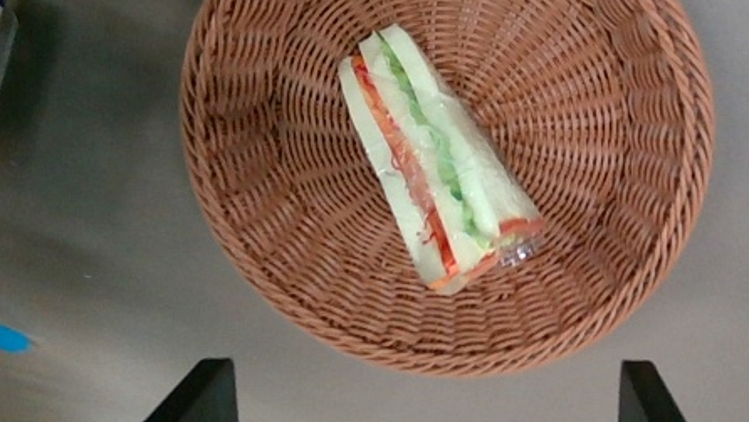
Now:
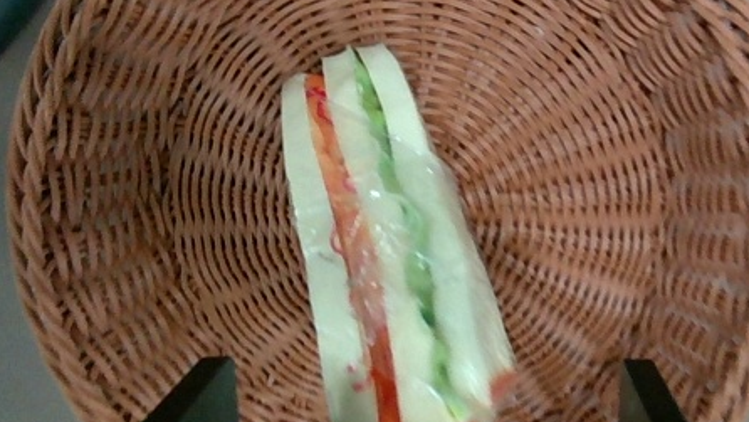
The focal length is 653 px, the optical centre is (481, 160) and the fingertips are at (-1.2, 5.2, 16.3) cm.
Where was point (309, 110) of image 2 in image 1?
[358, 81]
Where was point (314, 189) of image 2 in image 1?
[374, 133]
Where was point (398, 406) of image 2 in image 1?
[451, 248]
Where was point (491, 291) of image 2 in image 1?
[502, 171]
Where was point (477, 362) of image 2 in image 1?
[489, 213]
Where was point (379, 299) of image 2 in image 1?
[427, 191]
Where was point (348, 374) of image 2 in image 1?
[418, 236]
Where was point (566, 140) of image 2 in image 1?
[538, 57]
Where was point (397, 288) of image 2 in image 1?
[435, 182]
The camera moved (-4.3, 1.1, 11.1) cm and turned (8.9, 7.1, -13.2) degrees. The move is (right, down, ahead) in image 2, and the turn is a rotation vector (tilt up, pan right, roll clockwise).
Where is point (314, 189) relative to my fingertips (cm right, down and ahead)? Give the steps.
In image 1: (374, 133)
Lens distortion: small
With the camera's turn undone = (374, 133) rotated by (-8.9, -7.1, 13.2) degrees = (286, 201)
Disparity in x = 286 − 314 = -28 px
Pixels from centre = 286 − 481 = -195 px
Depth = (focal length × move right − pixels from centre × move ahead) / disparity = (653 × (-4.3) − (-195) × 11.1) / (-28) = (-2807.9 − (-2164.5)) / (-28) = -643.4 / (-28) = 23.0 cm
Right of the camera = (x − centre x) × depth / focal length = (314 − 481) × 23.0 / 653 = -5.9 cm
Down from the camera = (y − centre y) × depth / focal length = (189 − 160) × 23.0 / 653 = 1.0 cm
From the fingertips = (right, down, depth) − fingertips = (-5.9, 1.0, 23.0) − (-1.2, 5.2, 16.3) = (-4.7, -4.2, 6.7) cm
Between the fingers? no
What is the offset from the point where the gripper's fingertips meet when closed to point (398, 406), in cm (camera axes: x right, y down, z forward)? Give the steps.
In image 1: (451, 248)
Lens distortion: small
With the camera's turn undone = (451, 248) rotated by (-8.9, -7.1, 13.2) degrees = (335, 336)
Disparity in y = 336 − 406 = -70 px
Pixels from centre = 336 − 160 = 176 px
Depth = (focal length × move down − pixels from centre × move ahead) / disparity = (653 × 1.1 − 176 × 11.1) / (-70) = (718.3 − 1953.6) / (-70) = -1235.3 / (-70) = 17.6 cm
Right of the camera = (x − centre x) × depth / focal length = (398 − 481) × 17.6 / 653 = -2.2 cm
Down from the camera = (y − centre y) × depth / focal length = (406 − 160) × 17.6 / 653 = 6.6 cm
From the fingertips = (right, down, depth) − fingertips = (-2.2, 6.6, 17.6) − (-1.2, 5.2, 16.3) = (-1.0, 1.4, 1.3) cm
Between the fingers? maybe
